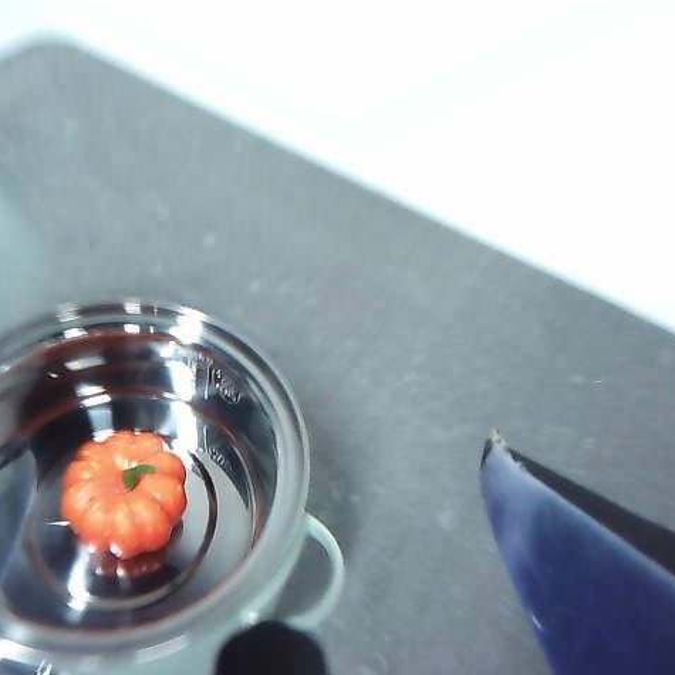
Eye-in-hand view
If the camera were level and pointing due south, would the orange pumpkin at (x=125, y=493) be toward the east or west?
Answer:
east
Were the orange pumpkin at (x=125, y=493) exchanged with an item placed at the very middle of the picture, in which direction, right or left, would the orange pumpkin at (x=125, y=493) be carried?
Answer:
right
